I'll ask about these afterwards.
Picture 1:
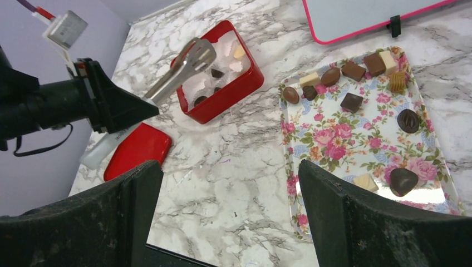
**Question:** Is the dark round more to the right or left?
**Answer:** Right

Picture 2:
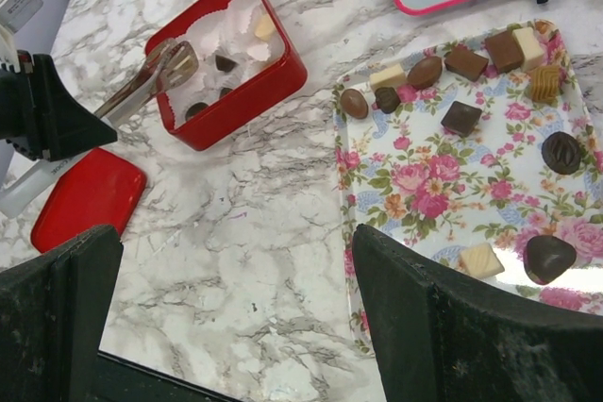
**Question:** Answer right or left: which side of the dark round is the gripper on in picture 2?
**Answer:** Left

